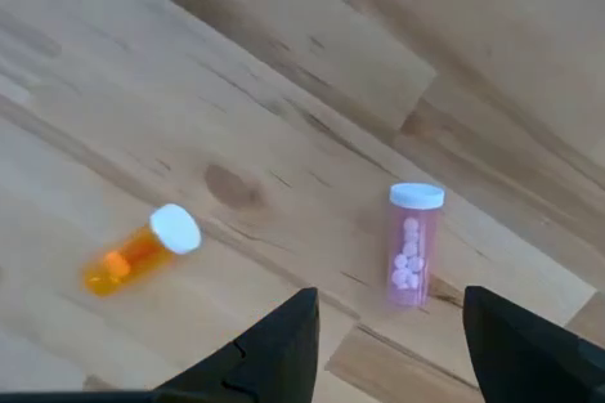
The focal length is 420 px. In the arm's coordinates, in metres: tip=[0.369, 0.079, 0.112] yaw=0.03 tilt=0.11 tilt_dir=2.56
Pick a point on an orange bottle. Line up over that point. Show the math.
Orange bottle: pixel (138, 251)
Spot straight below the gripper: (400, 204)
Error right in the picture ≈ -0.143 m
Error up in the picture ≈ -0.027 m
Picture right, in the arm's axes = (cos(yaw), sin(yaw)) = (cos(0.03), sin(0.03)) = (1.000, 0.030)
Picture up, in the arm's axes = (-sin(yaw), cos(yaw)) = (-0.030, 1.000)
Move = error right × picture right + error up × picture up = -0.143 × (1.000, 0.030) + (-0.027) × (-0.030, 1.000) = (-0.142, -0.031) m
New position = tip + move = (0.369, 0.079) + (-0.142, -0.031) = (0.227, 0.048) m
Distance to move = √((-0.142)² + (-0.031)²) = 0.145 m
Lined up before the move (within 0.02 m)? 0.145 ≥ 0.02, so no
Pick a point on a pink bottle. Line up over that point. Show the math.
Pink bottle: pixel (411, 245)
Spot straight below the gripper: (400, 204)
Error right in the picture ≈ 0.006 m
Error up in the picture ≈ -0.022 m
Picture right, in the arm's axes = (cos(yaw), sin(yaw)) = (cos(0.03), sin(0.03)) = (1.000, 0.030)
Picture up, in the arm's axes = (-sin(yaw), cos(yaw)) = (-0.030, 1.000)
Move = error right × picture right + error up × picture up = 0.006 × (1.000, 0.030) + (-0.022) × (-0.030, 1.000) = (0.007, -0.022) m
New position = tip + move = (0.369, 0.079) + (0.007, -0.022) = (0.376, 0.057) m
Distance to move = √(0.007² + (-0.022)²) = 0.023 m
Lined up before the move (within 0.02 m)? 0.023 ≥ 0.02, so no
